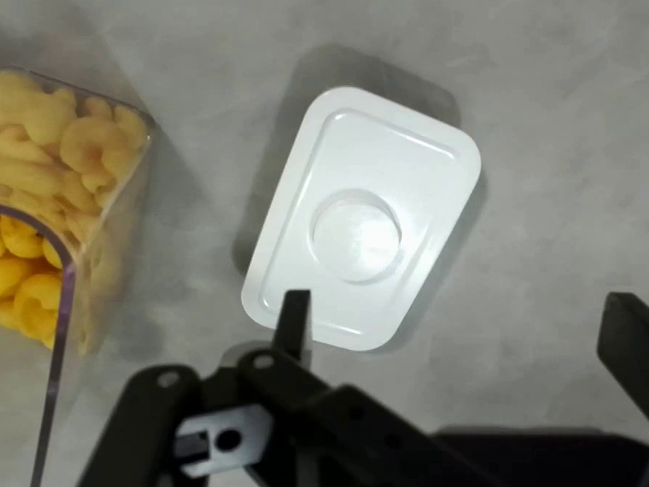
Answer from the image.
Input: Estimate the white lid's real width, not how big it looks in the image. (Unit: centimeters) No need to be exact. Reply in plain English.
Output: The span of the white lid from edge to edge is 11 cm.
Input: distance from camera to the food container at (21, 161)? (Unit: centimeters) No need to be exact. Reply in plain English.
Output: The distance from the camera to the food container at (21, 161) comes out to 27 cm.
